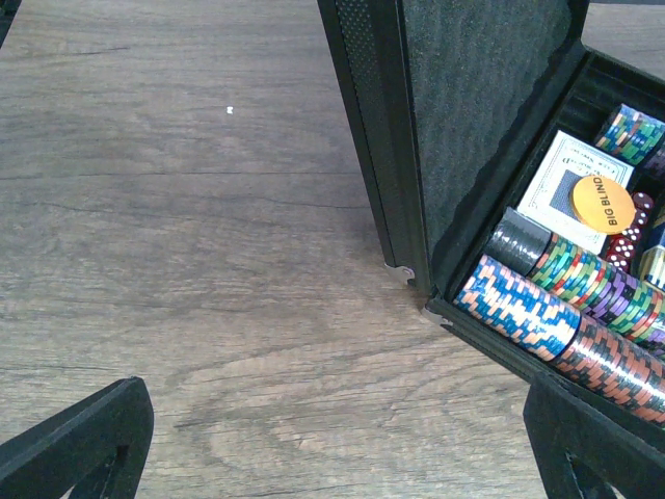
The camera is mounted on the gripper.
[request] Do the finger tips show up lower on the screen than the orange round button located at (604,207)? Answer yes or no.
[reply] Yes.
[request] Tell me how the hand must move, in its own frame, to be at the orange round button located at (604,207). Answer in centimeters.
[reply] right 19.5, down 2.2 and forward 21.0
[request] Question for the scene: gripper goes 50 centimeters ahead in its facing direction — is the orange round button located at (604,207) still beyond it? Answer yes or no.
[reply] No.
